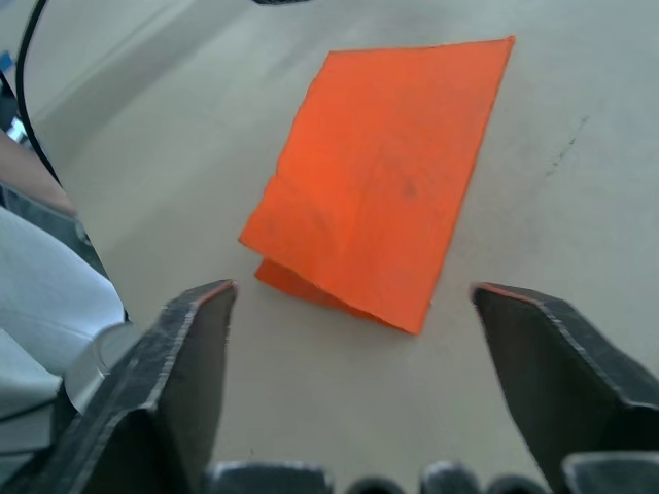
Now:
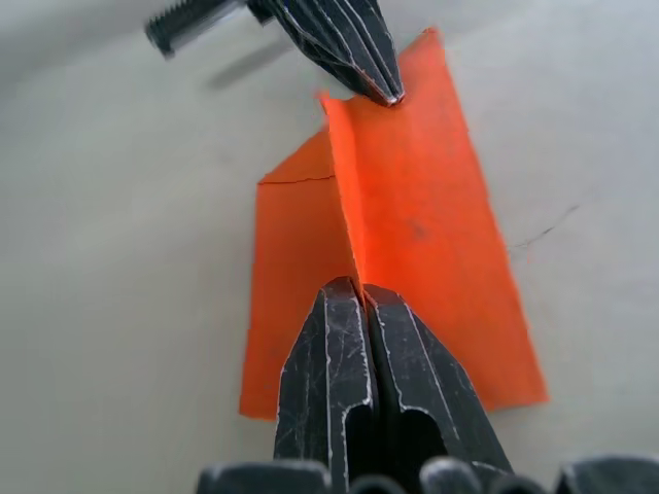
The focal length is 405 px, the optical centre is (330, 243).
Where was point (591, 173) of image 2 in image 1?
[595, 95]
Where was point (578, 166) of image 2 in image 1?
[582, 93]
